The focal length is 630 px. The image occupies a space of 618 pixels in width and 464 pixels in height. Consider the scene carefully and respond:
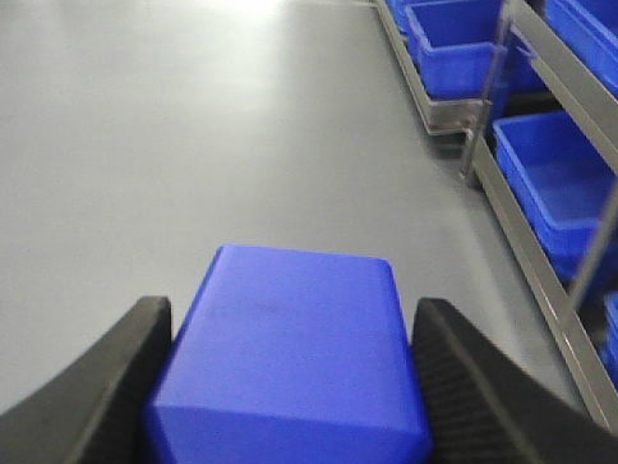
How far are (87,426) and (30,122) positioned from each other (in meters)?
2.142

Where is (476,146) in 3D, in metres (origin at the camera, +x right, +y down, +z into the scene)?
(0.483, -0.248, 1.821)

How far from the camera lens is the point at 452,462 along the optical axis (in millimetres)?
93

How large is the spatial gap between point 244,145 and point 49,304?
80.5 cm

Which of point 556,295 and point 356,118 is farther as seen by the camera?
point 356,118

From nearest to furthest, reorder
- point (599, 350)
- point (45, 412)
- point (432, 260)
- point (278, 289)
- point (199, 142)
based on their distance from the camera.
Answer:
point (45, 412), point (278, 289), point (599, 350), point (432, 260), point (199, 142)

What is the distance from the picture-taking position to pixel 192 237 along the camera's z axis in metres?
1.644

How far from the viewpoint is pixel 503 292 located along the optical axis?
61.95 inches

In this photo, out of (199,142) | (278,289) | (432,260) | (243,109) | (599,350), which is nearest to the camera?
(278,289)

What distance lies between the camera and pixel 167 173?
184.7cm

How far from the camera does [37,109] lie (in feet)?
6.769

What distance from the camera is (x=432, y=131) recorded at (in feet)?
6.236

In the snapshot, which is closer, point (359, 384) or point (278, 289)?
point (359, 384)

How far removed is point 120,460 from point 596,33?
1.347 m

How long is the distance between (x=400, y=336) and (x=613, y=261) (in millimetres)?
1226

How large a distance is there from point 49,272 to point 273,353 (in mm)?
1529

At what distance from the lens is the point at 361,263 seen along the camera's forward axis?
6.26 inches

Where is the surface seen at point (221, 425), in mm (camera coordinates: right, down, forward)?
(-13, 28, 94)

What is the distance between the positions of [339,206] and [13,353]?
89.4cm

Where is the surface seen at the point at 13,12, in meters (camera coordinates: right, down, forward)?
(-1.260, -0.937, 2.630)

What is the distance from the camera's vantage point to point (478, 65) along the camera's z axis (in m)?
1.812

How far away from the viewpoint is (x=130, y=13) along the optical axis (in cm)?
272.1

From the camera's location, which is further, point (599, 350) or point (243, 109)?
point (243, 109)
